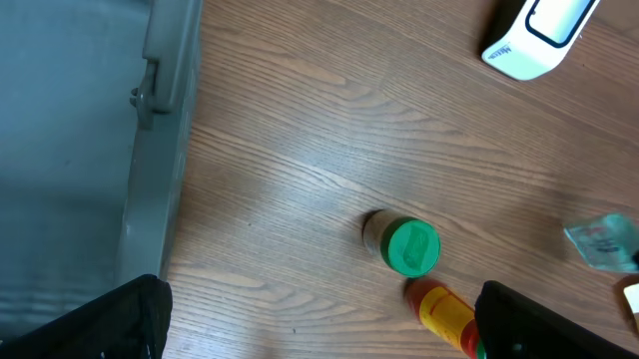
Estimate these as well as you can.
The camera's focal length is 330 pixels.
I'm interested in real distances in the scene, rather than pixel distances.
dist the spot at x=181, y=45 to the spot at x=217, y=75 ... 19.4 centimetres
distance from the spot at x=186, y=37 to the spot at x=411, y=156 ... 32.9 centimetres
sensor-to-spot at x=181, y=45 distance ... 20.6 centimetres
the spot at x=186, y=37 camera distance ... 20.8 centimetres
